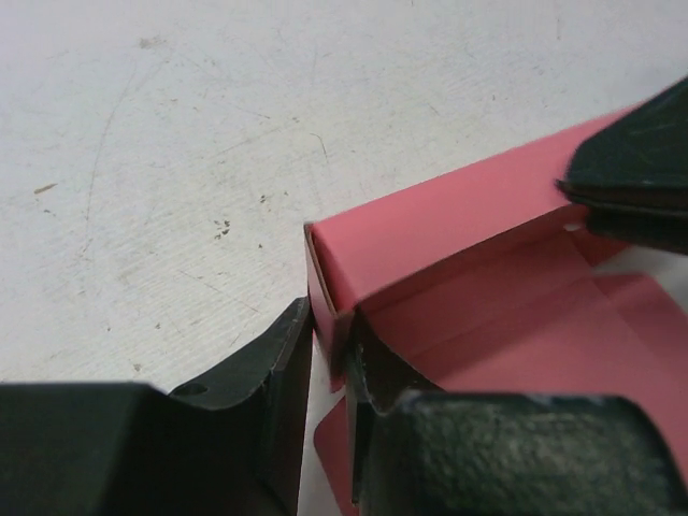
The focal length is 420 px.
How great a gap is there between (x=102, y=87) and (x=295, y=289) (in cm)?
20.0

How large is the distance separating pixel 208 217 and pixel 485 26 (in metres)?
0.217

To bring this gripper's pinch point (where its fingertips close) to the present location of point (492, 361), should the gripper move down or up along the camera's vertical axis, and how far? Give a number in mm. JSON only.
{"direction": "down", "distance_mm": 21}

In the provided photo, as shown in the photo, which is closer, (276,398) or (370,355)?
(276,398)

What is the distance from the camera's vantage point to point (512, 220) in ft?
0.337

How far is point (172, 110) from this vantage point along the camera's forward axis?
0.841 feet

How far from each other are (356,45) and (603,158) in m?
0.216

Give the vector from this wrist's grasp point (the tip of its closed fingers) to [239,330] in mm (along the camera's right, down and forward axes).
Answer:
(-40, 13, 37)

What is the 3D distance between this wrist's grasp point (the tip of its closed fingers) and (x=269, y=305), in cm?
5.0

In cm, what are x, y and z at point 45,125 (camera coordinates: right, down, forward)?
(-18.3, -8.5, 25.9)

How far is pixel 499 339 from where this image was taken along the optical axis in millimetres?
166

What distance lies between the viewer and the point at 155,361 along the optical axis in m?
0.182

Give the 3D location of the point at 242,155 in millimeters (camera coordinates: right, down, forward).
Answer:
(-55, -60, 235)

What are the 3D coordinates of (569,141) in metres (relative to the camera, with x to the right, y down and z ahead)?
(0.062, -0.033, 0.113)

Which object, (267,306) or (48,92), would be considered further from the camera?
(48,92)

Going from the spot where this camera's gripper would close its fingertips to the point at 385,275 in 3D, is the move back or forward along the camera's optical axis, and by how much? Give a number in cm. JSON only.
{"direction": "back", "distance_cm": 5.6}

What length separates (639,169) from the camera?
91mm

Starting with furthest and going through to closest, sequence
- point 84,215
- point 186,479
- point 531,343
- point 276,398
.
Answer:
1. point 84,215
2. point 531,343
3. point 276,398
4. point 186,479

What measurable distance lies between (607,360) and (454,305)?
0.064 m

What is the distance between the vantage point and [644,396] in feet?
0.512

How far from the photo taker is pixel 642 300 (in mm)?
172

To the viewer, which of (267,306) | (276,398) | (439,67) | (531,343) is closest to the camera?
(276,398)

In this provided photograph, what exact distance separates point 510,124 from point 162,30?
0.245 meters

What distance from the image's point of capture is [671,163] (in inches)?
3.40

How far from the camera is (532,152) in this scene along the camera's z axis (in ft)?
0.363

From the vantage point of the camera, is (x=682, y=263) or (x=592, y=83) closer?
(x=682, y=263)

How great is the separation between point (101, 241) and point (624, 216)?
22.4 centimetres
